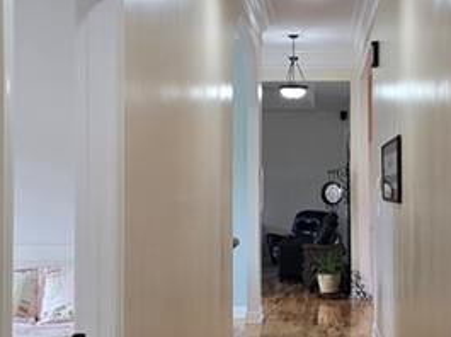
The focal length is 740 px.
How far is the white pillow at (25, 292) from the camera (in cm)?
438.7
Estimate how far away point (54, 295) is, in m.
4.39
